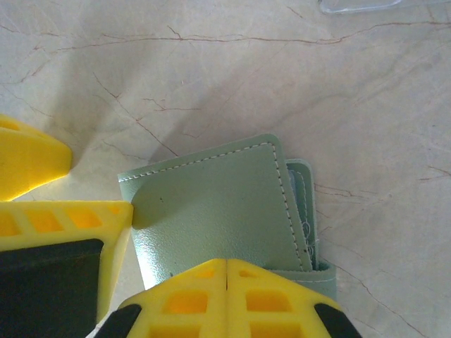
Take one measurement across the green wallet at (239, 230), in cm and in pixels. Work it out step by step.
Real span ~ 7.4 cm
Edge pixels: (137, 255), (314, 212)
Span in pixels = sqrt((314 - 137)**2 + (255 - 212)**2) = 182 px
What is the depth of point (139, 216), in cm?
11.3
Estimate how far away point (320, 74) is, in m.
0.099
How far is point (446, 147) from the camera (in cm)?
9.2
